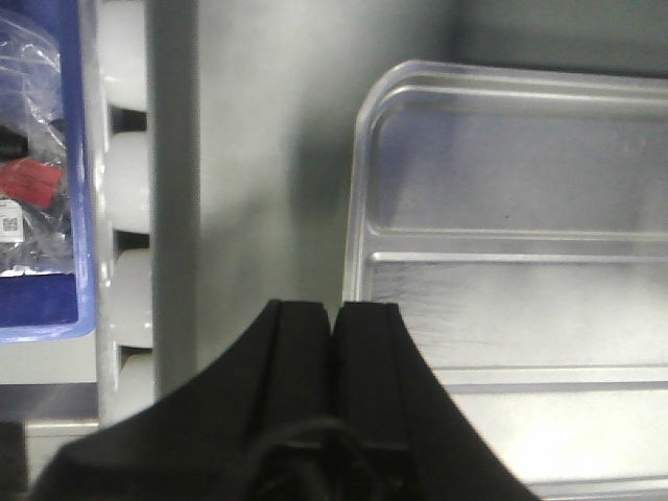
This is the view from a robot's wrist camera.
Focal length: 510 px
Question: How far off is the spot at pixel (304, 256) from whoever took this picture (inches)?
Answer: 6.7 in.

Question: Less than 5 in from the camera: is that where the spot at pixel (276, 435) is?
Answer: Yes.

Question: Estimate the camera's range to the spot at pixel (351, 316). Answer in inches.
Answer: 4.1 in.

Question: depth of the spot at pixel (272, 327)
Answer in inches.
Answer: 4.0 in.

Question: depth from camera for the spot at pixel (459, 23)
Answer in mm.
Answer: 156 mm.

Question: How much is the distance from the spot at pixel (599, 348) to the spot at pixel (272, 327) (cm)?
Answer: 13.5 cm.

